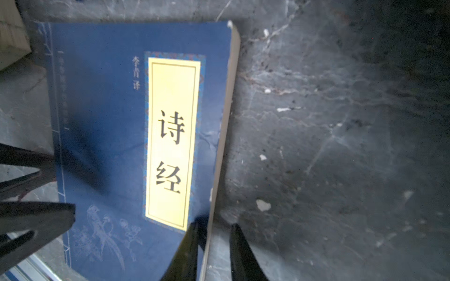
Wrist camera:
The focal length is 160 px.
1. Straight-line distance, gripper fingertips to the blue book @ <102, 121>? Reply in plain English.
The gap between the jaw tips and the blue book @ <102, 121> is about 0.10 m.
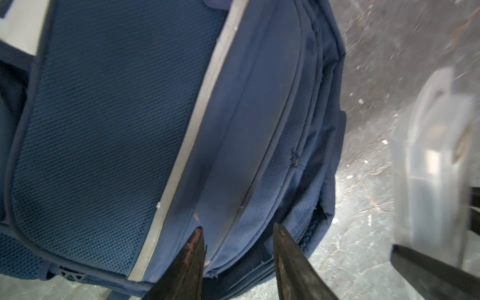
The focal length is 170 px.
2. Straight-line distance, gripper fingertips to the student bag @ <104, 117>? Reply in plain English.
The gap between the jaw tips and the student bag @ <104, 117> is about 0.12 m.
